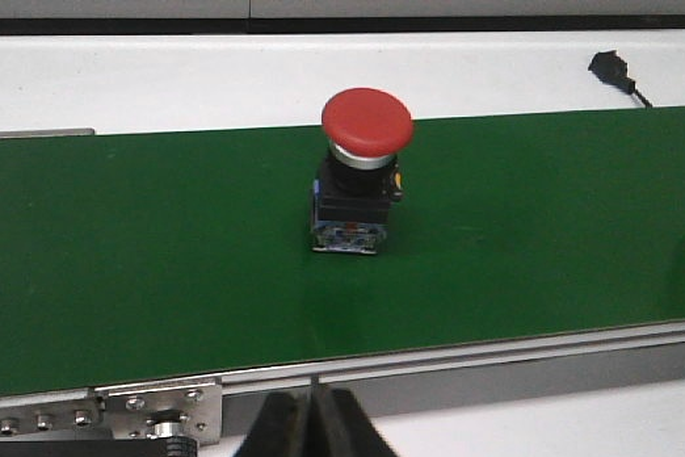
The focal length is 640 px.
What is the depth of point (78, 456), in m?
0.268
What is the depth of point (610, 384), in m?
0.372
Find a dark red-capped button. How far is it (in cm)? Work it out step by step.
Pixel: (366, 121)
Edges: (322, 122), (411, 122)
Span in pixels = 411 - 322 = 89 px
Physical span ~ 3.6 cm
Depth = focal length * physical span / span in pixels = 640 * 3.6 / 89 = 25.9 cm
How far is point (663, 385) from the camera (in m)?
0.374
